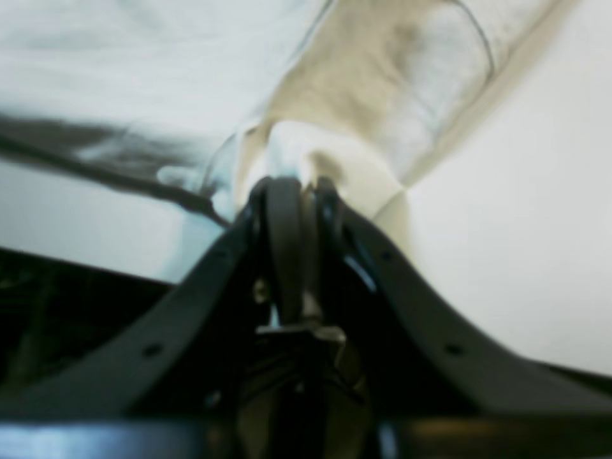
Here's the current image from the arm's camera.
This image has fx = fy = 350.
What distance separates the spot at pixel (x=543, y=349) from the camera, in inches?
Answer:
About 5.1 in.
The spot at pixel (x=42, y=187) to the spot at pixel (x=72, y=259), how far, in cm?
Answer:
roughly 5.2 cm
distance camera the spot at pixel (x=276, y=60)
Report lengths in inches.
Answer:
Depth: 7.5 in.
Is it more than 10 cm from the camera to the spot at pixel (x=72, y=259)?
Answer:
yes
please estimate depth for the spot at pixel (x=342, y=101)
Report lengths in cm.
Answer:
Looks like 15.6 cm.
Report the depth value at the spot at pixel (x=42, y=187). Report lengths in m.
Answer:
Around 0.202 m.
